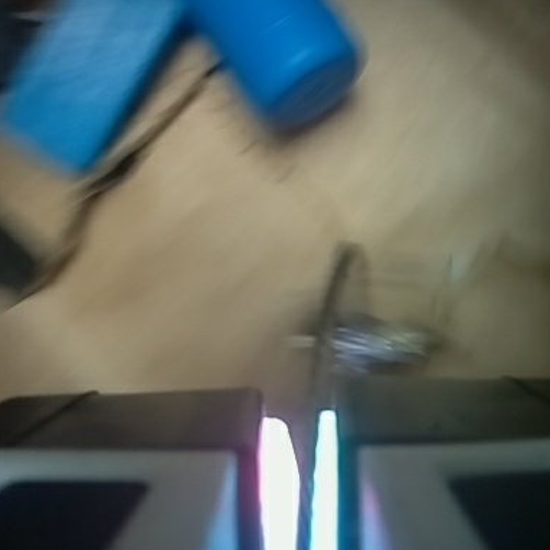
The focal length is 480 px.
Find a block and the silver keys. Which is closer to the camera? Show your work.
Block: at (81, 59), depth ~ 13.3 cm
Silver keys: at (376, 337), depth ~ 15.4 cm
Depths: 13.3 < 15.4
Closer: block
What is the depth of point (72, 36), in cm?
13.1
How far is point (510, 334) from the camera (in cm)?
15.1
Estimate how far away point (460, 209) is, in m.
0.151
